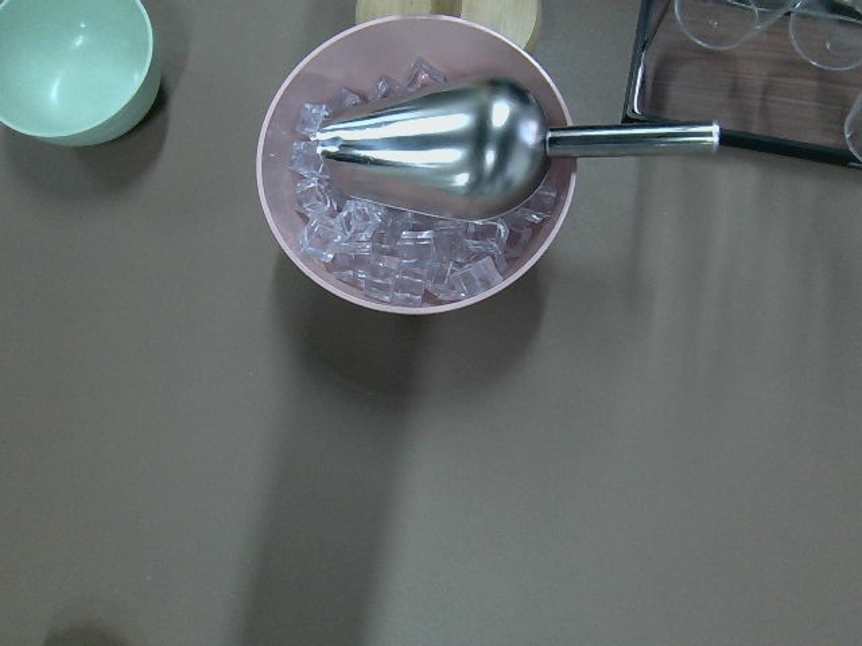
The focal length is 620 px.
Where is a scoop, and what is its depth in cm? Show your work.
Location: (462, 151)
Endpoints: (503, 78), (531, 192)
Span in the image = √((531 - 503)² + (192 - 78)²) = 117 px
Real span ≈ 7.0 cm
Depth = focal length × real span / span in the image = 620 × 7.0 / 117 = 37.1 cm
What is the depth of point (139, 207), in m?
0.485
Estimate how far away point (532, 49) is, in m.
0.501
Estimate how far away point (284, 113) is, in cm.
40.3
